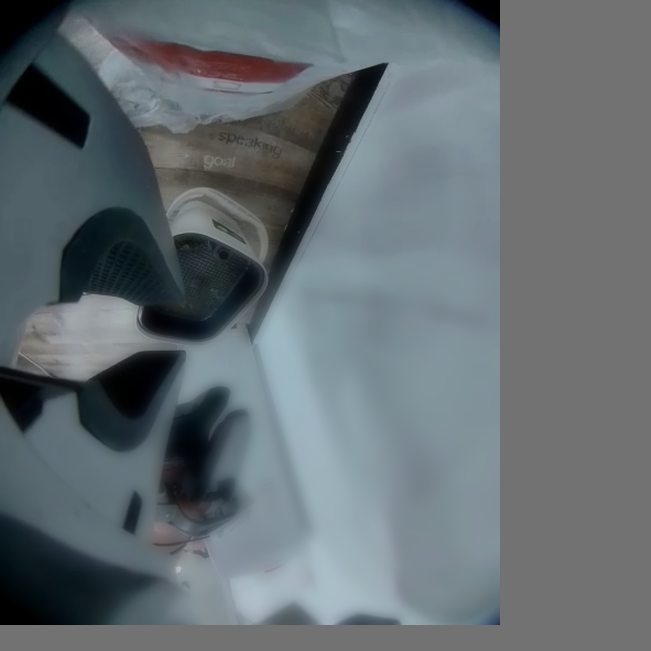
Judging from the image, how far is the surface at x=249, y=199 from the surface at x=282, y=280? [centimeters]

About 20.9 cm.

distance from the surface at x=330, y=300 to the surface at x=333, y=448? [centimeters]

About 28.8 cm.

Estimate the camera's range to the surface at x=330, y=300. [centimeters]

About 27.6 cm.

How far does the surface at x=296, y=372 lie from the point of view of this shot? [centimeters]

About 38.1 cm.

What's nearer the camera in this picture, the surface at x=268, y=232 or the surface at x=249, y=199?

The surface at x=249, y=199.

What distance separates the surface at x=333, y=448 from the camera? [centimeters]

About 24.0 cm.

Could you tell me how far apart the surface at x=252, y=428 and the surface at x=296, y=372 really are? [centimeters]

About 22.2 cm.

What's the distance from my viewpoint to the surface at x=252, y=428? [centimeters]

About 42.4 cm.

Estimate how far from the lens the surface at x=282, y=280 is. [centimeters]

About 42.3 cm.

